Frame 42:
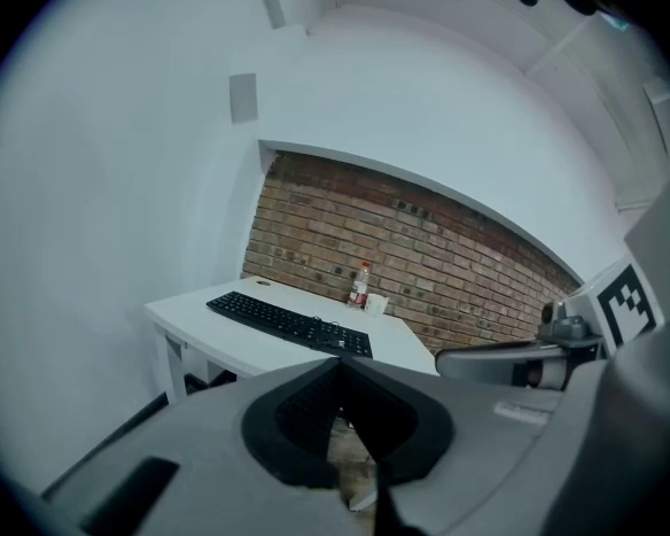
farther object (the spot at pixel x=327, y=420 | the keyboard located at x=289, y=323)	the keyboard located at x=289, y=323
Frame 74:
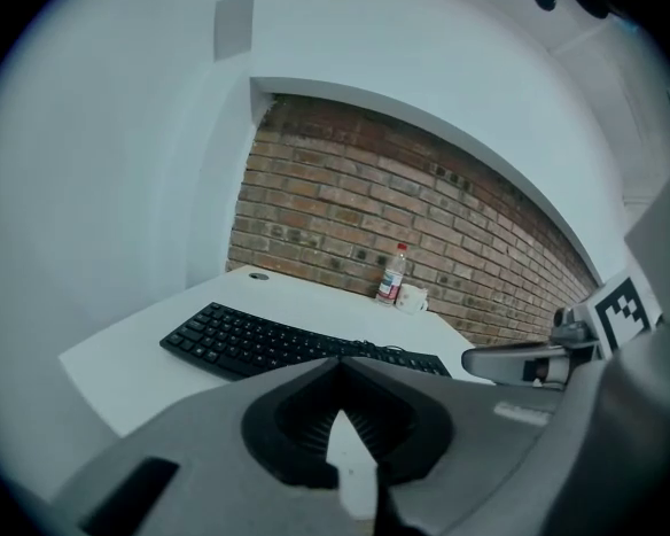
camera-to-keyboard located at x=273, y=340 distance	22.9 centimeters
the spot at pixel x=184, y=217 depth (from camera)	38.6 centimeters
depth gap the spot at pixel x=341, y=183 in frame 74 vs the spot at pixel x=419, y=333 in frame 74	14.2 centimeters
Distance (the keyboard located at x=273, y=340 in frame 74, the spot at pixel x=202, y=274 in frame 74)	46.3 centimeters
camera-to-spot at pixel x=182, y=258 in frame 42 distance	60.1 centimeters
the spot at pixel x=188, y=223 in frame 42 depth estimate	58.6 centimeters
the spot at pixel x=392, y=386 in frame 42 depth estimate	6.7 centimeters
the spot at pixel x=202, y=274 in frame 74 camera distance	50.5 centimeters
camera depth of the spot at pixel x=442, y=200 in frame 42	80.0 centimeters
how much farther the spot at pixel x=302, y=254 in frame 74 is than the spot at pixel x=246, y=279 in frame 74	13.4 centimeters
